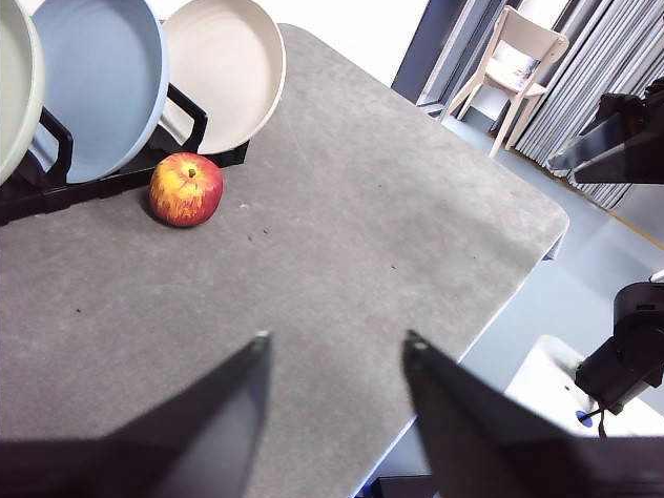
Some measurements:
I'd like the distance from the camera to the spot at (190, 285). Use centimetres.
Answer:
Roughly 45.6 centimetres.
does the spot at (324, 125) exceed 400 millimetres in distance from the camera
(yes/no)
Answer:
yes
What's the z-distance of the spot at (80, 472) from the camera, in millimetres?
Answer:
53 millimetres.
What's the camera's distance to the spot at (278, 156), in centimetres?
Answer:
I'd say 69.3 centimetres.
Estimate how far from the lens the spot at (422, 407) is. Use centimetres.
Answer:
It's roughly 11.2 centimetres from the lens.
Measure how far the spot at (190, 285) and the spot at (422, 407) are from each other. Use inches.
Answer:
approx 14.8 inches
